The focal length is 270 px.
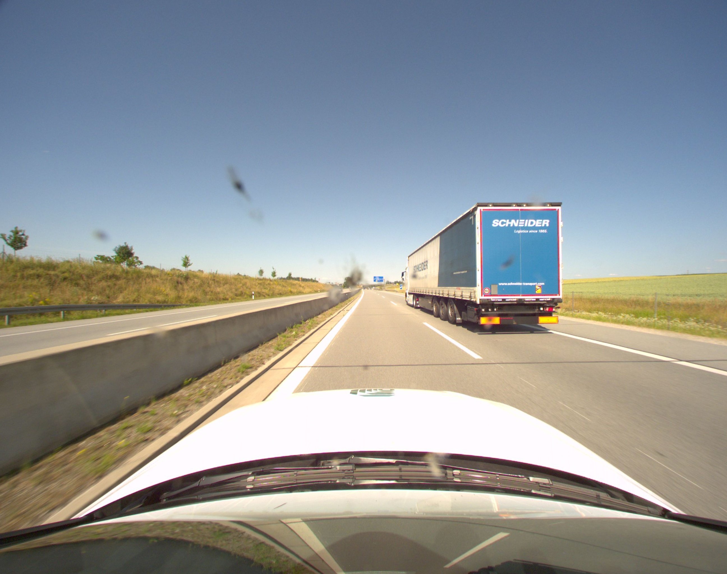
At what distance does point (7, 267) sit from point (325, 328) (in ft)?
70.7

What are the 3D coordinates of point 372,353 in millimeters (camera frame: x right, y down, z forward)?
(92, 1560, 6280)

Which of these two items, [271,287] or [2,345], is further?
[271,287]

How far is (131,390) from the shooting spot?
3.36m

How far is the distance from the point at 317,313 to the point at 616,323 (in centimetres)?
1298

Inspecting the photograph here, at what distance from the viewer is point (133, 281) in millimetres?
24728

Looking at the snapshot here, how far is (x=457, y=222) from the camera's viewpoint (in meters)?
9.87

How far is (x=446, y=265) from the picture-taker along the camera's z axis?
11.4 meters

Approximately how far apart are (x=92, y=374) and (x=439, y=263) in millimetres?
11528

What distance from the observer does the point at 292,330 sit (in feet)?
30.5

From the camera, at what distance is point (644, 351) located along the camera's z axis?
5.98 metres

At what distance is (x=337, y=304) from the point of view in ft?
77.5

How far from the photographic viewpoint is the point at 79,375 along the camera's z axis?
287cm

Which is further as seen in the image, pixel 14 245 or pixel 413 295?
pixel 14 245

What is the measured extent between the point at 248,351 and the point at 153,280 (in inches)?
1106

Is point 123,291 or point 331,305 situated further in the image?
point 123,291

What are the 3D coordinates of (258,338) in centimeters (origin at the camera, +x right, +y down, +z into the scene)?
(-286, 137, 708)

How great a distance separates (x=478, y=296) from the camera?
26.3ft

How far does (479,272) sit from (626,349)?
3666 mm

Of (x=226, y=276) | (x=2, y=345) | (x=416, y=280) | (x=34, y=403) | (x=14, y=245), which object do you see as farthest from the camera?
(x=226, y=276)

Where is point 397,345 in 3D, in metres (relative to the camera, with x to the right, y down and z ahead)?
(0.76, 1.56, 7.18)

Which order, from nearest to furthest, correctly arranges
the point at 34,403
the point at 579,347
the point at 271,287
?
the point at 34,403 < the point at 579,347 < the point at 271,287

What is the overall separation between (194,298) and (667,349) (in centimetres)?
3374
